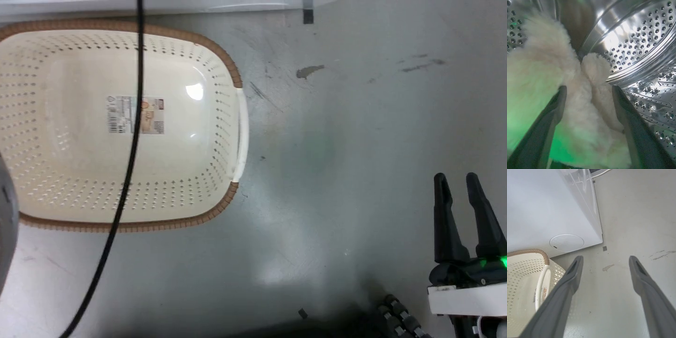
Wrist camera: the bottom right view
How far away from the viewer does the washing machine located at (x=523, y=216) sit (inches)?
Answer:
about 11.0 inches
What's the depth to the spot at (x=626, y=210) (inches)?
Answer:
about 19.0 inches
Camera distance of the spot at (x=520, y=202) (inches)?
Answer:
about 9.8 inches
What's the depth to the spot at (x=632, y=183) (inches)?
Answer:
about 20.9 inches
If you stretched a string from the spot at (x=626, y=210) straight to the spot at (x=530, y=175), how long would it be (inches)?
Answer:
about 15.0 inches
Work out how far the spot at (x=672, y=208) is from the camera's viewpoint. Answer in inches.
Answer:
about 16.0 inches
